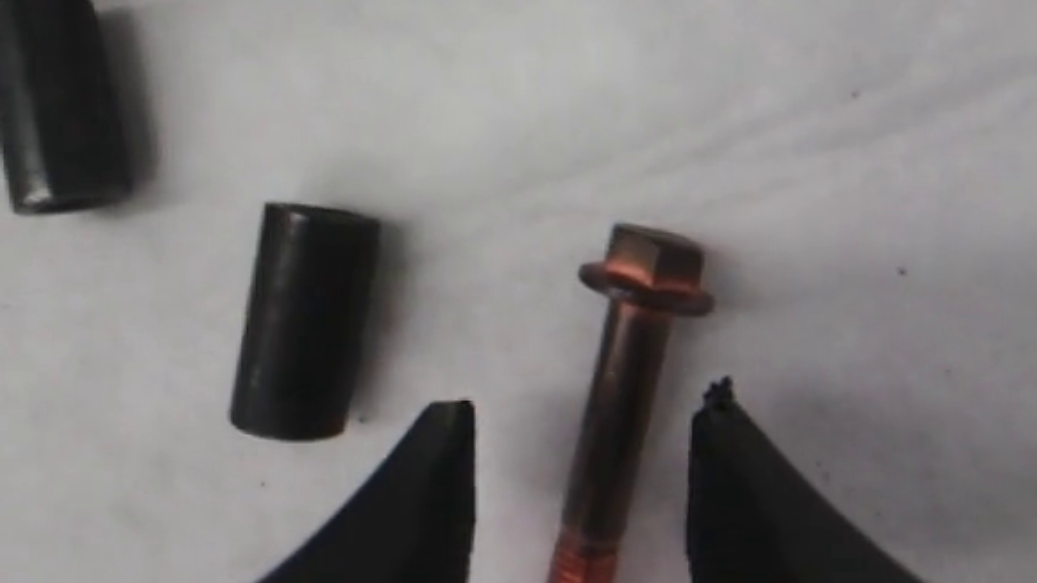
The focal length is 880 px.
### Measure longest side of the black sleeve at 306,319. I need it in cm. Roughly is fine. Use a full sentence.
Judging from the image, the black sleeve at 306,319 is about 4 cm long.

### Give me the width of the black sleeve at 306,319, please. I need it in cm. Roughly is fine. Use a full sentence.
The real width of the black sleeve at 306,319 is roughly 2 cm.

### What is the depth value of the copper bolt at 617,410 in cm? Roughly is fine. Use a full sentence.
The camera is separated from the copper bolt at 617,410 by 13 cm.

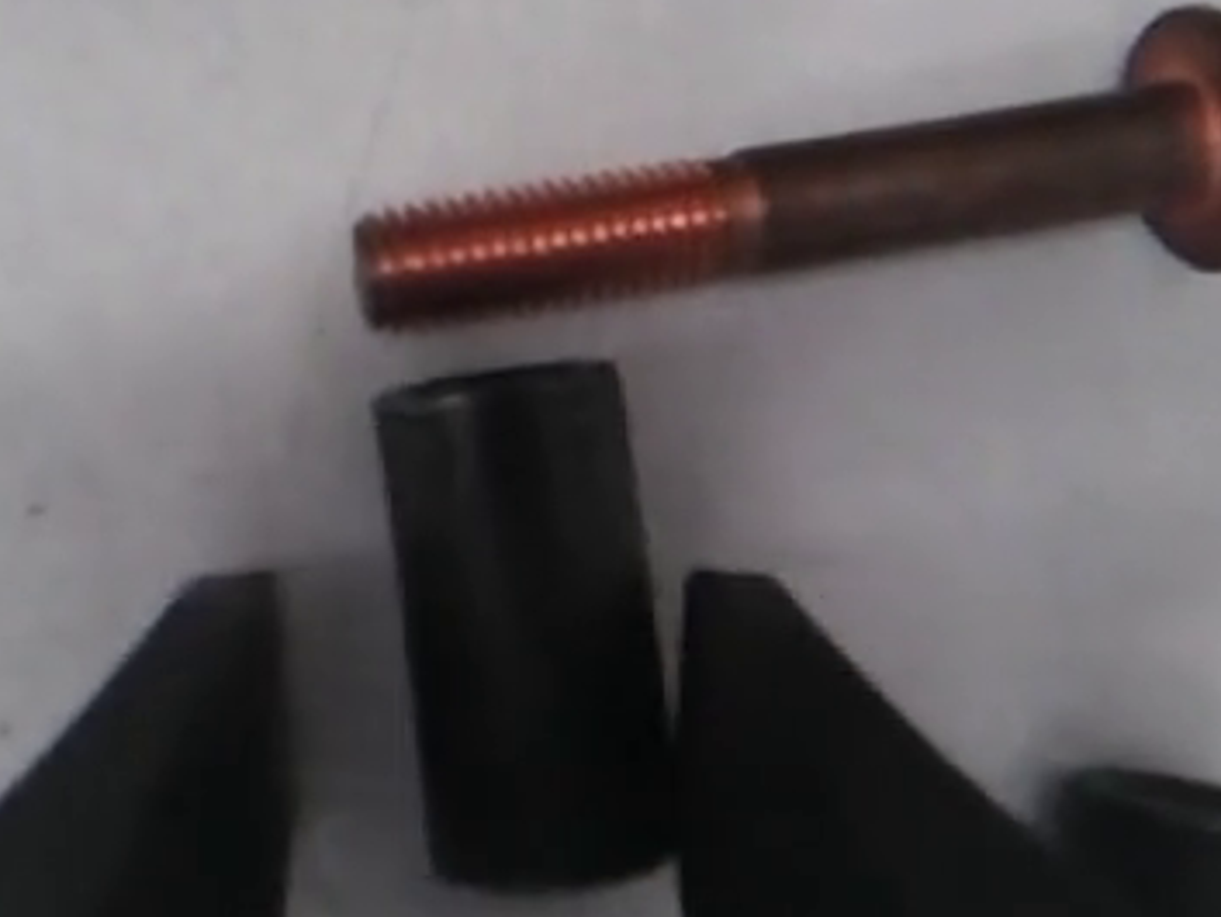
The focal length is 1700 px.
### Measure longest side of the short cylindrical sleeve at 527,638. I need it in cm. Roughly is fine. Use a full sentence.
Judging from the image, the short cylindrical sleeve at 527,638 is about 4 cm long.

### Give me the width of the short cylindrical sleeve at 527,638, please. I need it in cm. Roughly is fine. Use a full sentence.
The real width of the short cylindrical sleeve at 527,638 is roughly 2 cm.

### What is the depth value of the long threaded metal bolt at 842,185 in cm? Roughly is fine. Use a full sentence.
The camera is separated from the long threaded metal bolt at 842,185 by 13 cm.

